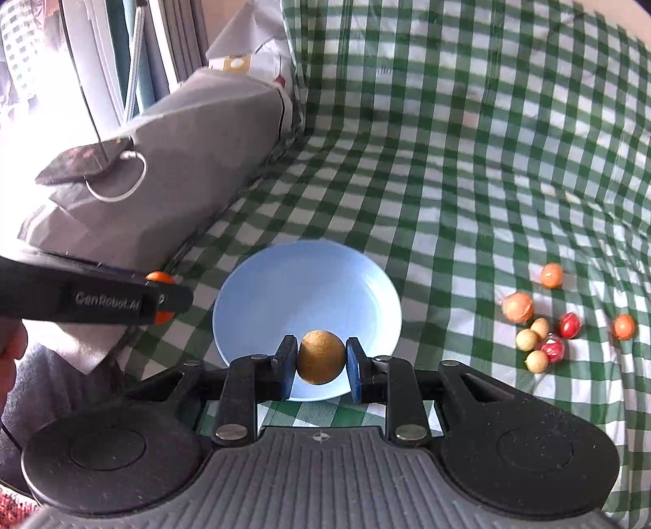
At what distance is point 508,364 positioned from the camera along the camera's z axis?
28.4 centimetres

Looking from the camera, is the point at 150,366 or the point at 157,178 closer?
the point at 150,366

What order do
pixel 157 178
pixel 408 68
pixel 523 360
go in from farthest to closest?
pixel 408 68, pixel 157 178, pixel 523 360

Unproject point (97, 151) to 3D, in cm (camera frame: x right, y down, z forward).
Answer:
(-28.7, -15.3, 28.6)

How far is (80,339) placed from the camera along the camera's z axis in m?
0.242

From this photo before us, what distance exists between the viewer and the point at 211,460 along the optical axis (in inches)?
1.86

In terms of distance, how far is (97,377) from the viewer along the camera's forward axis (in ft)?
0.845

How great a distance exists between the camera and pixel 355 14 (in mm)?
447

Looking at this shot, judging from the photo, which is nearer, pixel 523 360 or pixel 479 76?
pixel 523 360

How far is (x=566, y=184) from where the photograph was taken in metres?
0.466

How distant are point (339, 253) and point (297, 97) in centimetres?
36.7

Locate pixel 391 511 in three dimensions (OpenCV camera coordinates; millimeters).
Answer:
(11, 38, 36)

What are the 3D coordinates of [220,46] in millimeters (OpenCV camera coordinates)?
(-248, -547, 556)

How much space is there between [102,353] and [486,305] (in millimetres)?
452

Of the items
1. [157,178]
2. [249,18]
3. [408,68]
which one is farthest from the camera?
[249,18]

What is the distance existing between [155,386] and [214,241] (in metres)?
0.359

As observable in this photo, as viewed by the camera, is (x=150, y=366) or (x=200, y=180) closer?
(x=150, y=366)

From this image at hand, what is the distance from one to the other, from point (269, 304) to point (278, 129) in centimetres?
35.3

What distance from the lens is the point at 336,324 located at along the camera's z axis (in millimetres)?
324

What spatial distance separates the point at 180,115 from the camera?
0.353m

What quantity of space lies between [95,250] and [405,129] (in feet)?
1.895

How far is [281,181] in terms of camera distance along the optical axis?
1.642ft

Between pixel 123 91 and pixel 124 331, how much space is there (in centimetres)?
83.5
